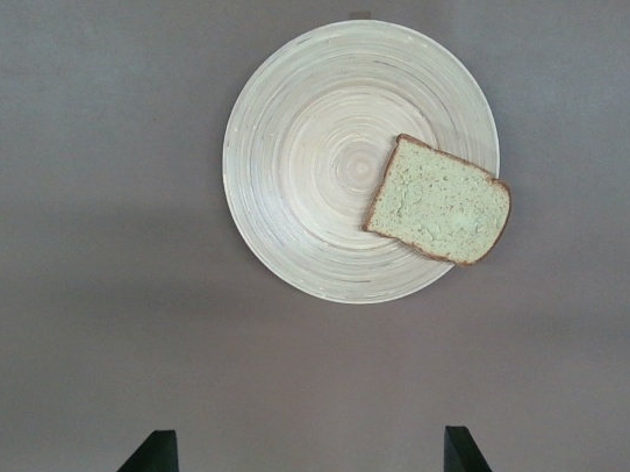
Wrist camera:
<question>Looking at the picture, what's the actual width of the bread located at 437,202, in centimetres?</question>
<answer>14.0 centimetres</answer>
<question>How far away does the bread located at 437,202 sit from the point where this was shot, in centimetres?</question>
<answer>49.3 centimetres</answer>
<question>depth from camera for the plate located at 319,115
I need it in centimetres.</question>
<answer>50.2 centimetres</answer>
